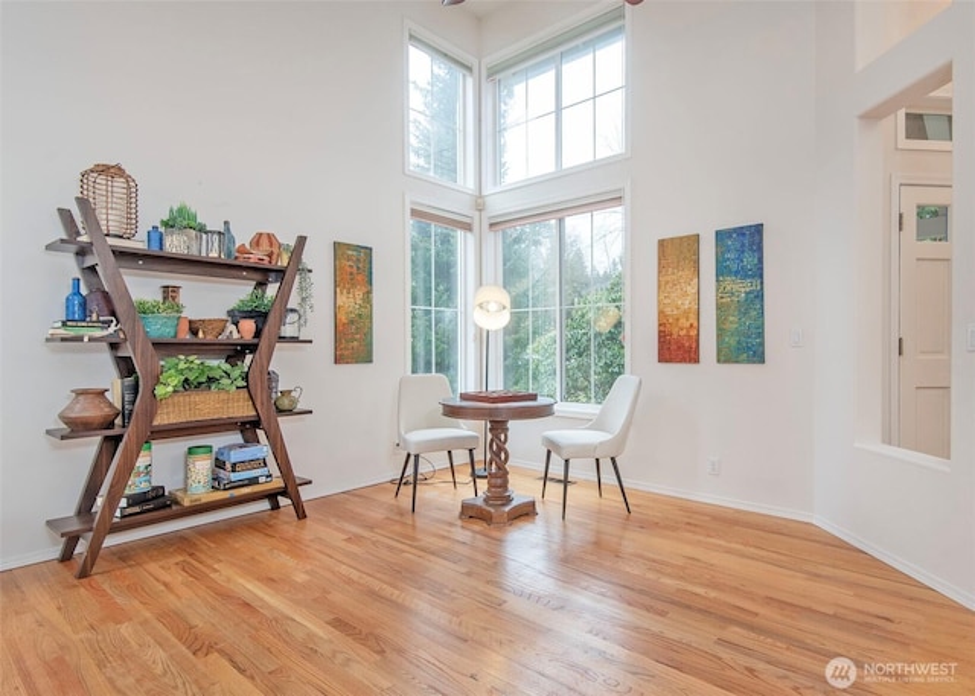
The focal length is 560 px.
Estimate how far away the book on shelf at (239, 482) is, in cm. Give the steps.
Opposite edges: (212, 483), (272, 479)
Real size ~ 34.3 cm
Size in the image = sqrt((272 - 212)**2 + (483 - 479)**2) = 60 px
Distance = focal length * real size / size in the image = 560 * 34.3 / 60 = 320.1 cm
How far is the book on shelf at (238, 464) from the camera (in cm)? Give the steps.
Opposite edges: (214, 464), (267, 464)
Real size ~ 30.7 cm
Size in the image = 267 - 214 = 53 px
Distance = focal length * real size / size in the image = 560 * 30.7 / 53 = 324.4 cm
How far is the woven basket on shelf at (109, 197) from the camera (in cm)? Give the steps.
Opposite edges: (108, 163), (108, 236)
Real size ~ 36.1 cm
Size in the image = 236 - 163 = 73 px
Distance = focal length * real size / size in the image = 560 * 36.1 / 73 = 276.9 cm
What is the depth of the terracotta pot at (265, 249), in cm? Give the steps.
Opposite edges: (270, 232), (270, 264)
Real size ~ 18.8 cm
Size in the image = 264 - 232 = 32 px
Distance = focal length * real size / size in the image = 560 * 18.8 / 32 = 329.0 cm
